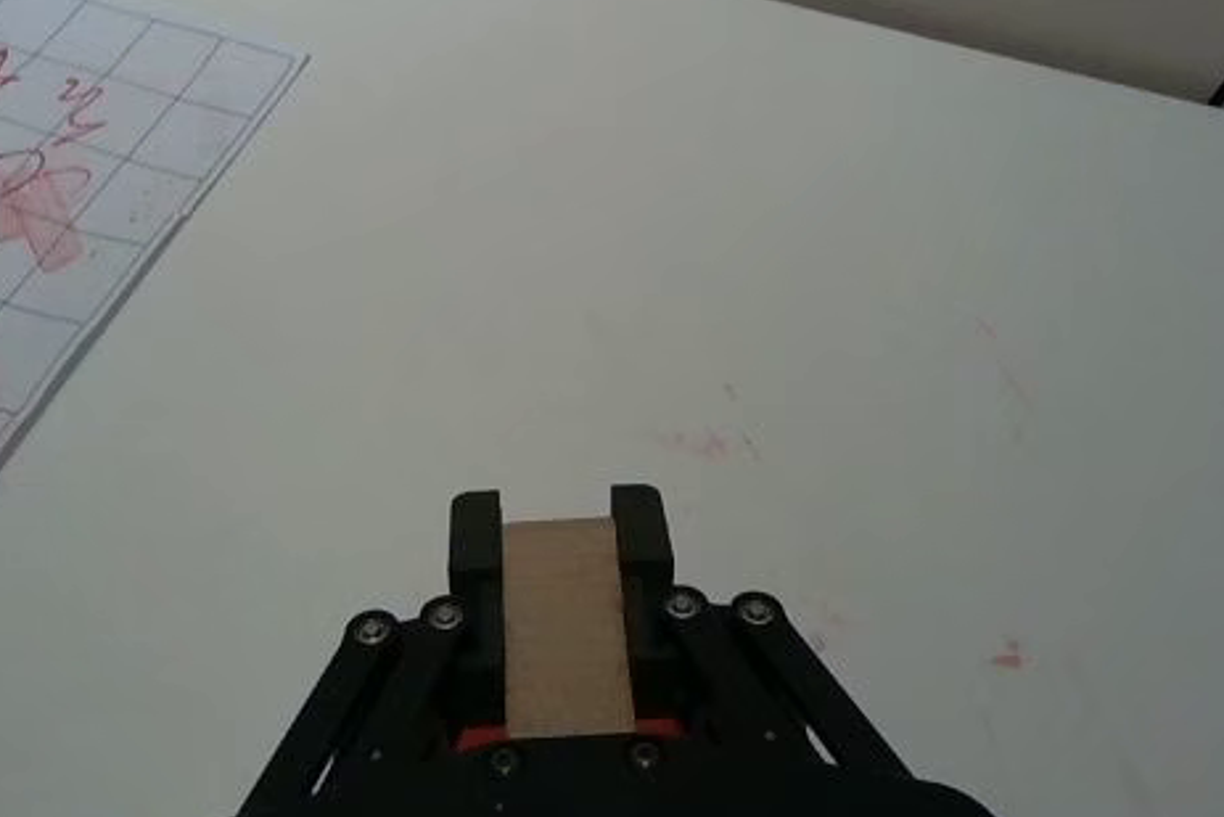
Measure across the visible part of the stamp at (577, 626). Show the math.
Physical size ≈ 1.7 cm
Opposite edges: (505, 630), (624, 624)
Size in the image = √((624 − 505)² + (630 − 624)²) = 119 px
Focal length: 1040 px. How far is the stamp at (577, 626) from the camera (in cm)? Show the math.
Depth = focal length × physical size / size in the image = 1040 × 1.7 / 119 = 14.9 cm
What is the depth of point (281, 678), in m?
0.220
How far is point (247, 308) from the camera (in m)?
0.276
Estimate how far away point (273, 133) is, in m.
0.313
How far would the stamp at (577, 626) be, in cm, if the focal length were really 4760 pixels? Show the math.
Depth = focal length × physical size / size in the image = 4760 × 1.7 / 119 = 68.0 cm
